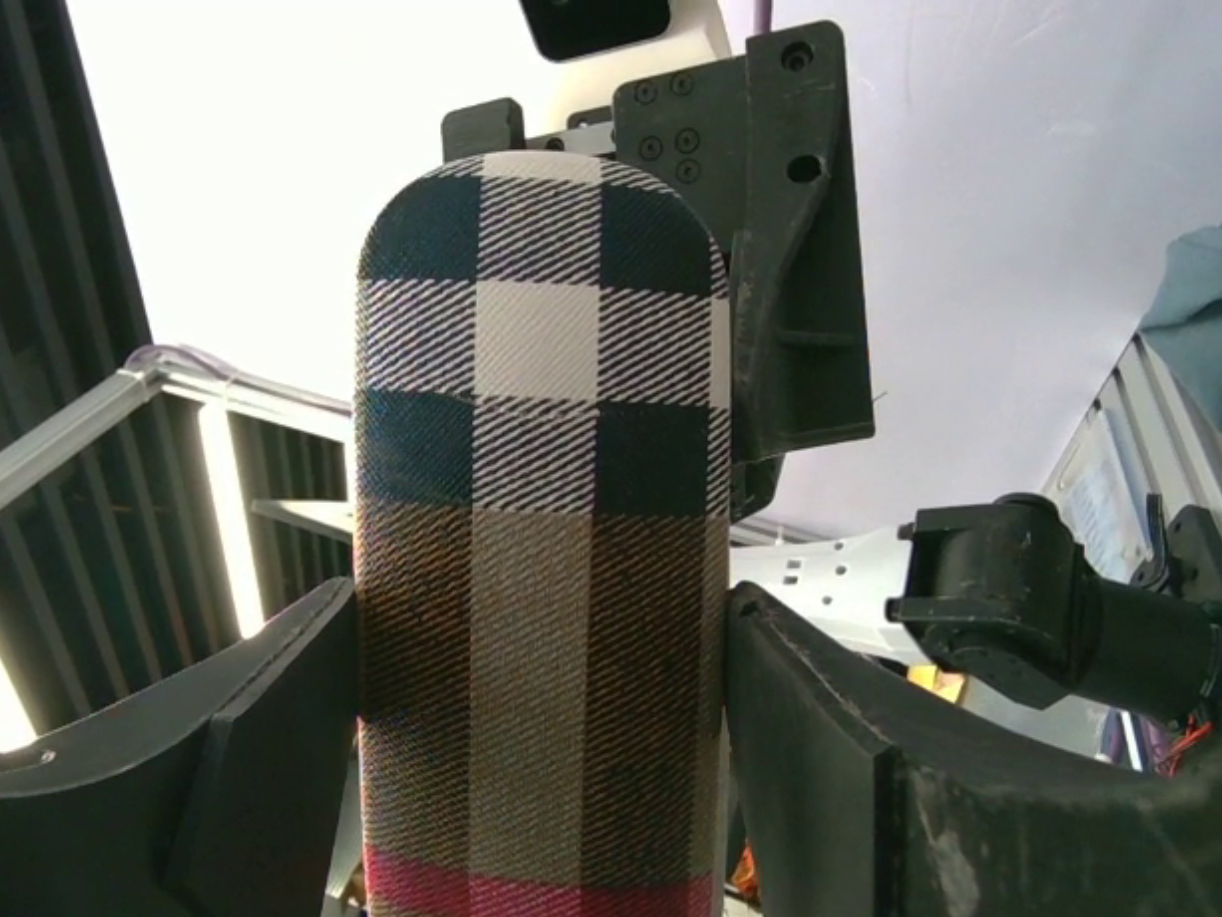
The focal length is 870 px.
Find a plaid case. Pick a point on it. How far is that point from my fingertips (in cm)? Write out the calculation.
Where the fingertips would meet: pixel (540, 593), depth ≈ 14.9 cm
Plaid case: pixel (541, 304), depth ≈ 12.5 cm
Ahead = object depth - fingertip depth = 12.5 - 14.9 = -2.4 cm
Right of the fingertips ≈ 0.1 cm
Down from the fingertips ≈ -4.5 cm
Distance = sqrt(ahead^2 + right^2 + down^2) = sqrt((-2.4)^2 + 0.1^2 + (-4.5)^2) = 5.1 cm
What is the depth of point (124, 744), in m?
0.08
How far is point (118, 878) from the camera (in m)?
0.06
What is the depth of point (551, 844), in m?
0.13
